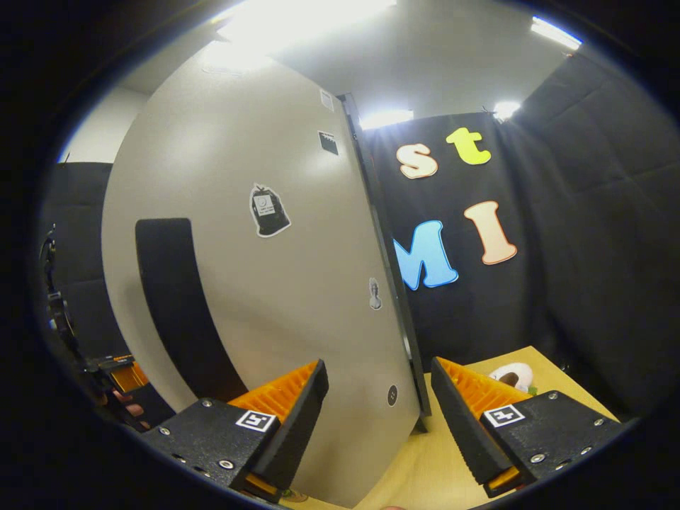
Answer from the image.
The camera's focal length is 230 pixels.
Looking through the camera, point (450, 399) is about 3.3in away.
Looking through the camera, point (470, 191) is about 33.4in away.
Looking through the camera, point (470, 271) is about 31.4in away.
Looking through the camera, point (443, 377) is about 4.1in away.
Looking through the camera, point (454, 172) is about 34.9in away.
